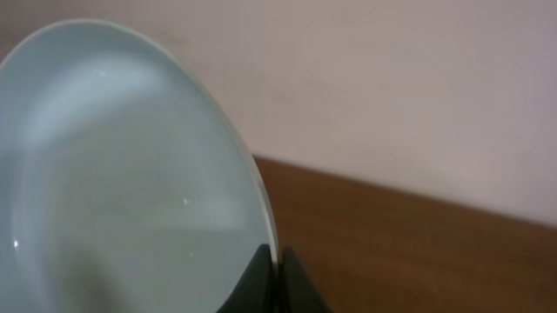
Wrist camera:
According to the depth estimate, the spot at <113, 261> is one hundred thirty millimetres from the camera.
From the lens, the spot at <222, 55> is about three hundred sixty-two millimetres away.
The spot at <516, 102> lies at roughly three hundred millimetres from the camera.
